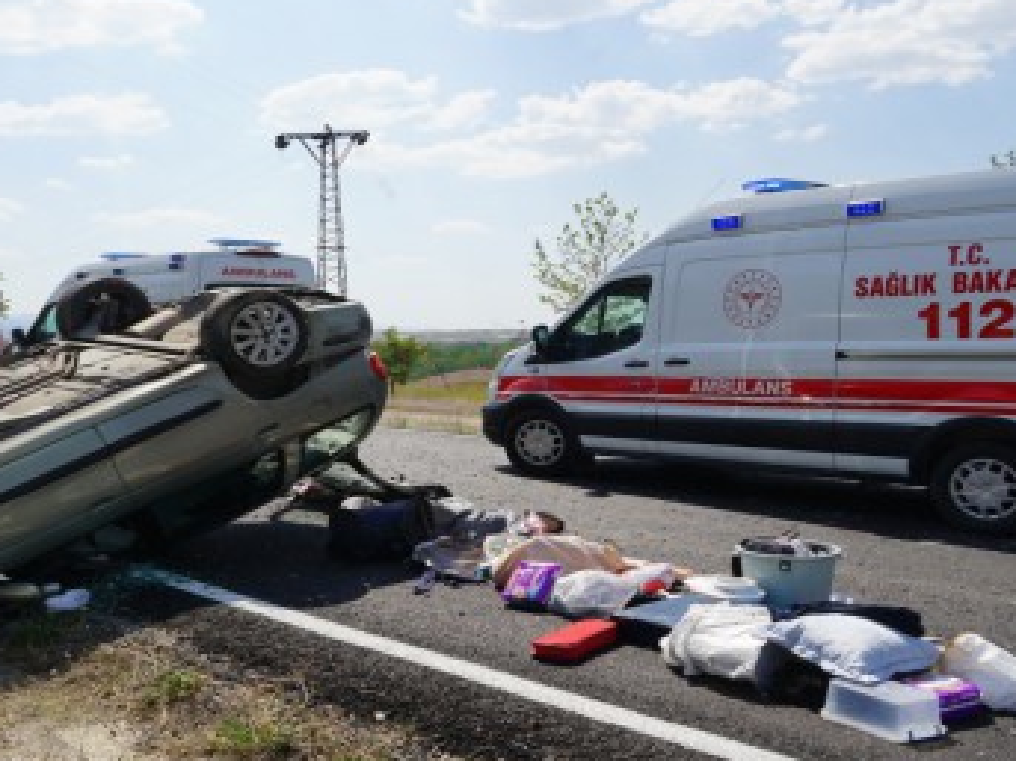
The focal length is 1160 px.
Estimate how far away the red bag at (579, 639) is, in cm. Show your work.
Opposite edges: (531, 654), (618, 632)
True span ≈ 36.4 cm
Span in the image = √((618 - 531)² + (654 - 632)²) = 90 px
Depth = focal length × true span / span in the image = 1160 × 36.4 / 90 = 469.2 cm
